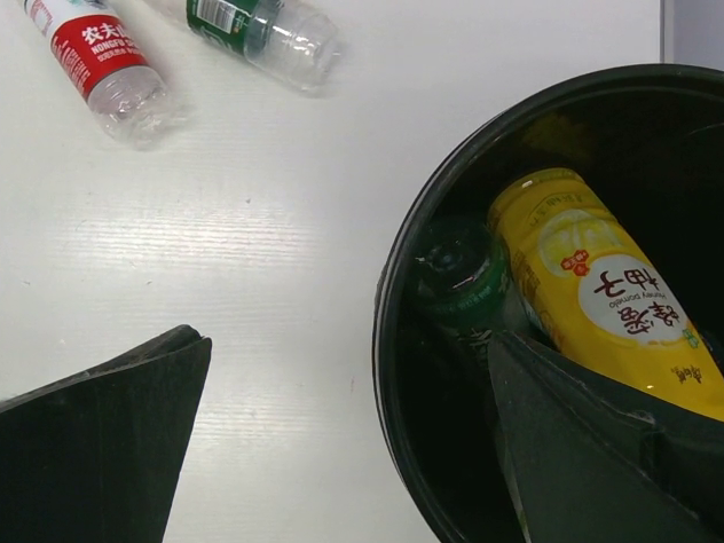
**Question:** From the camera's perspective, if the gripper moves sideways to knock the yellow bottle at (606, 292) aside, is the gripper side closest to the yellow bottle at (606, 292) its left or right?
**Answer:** right

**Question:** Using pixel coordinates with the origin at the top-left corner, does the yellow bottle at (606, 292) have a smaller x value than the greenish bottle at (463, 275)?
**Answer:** no

